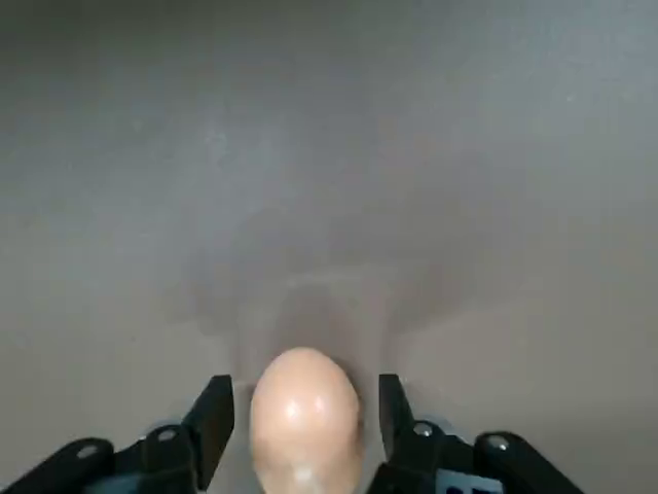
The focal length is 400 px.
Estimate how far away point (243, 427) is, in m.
0.169
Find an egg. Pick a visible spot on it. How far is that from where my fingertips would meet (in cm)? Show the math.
Where the fingertips would meet: at (308, 388), depth ≈ 15.6 cm
Egg: at (304, 432), depth ≈ 12.9 cm
Ahead = object depth - fingertip depth = 12.9 - 15.6 = -2.7 cm
Right of the fingertips ≈ 0.0 cm
Down from the fingertips ≈ 0.5 cm
Straight-line distance = √(ahead² + right² + down²) = √((-2.7)² + 0.0² + 0.5²) = 2.7 cm
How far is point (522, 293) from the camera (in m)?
0.174
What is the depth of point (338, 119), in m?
0.181
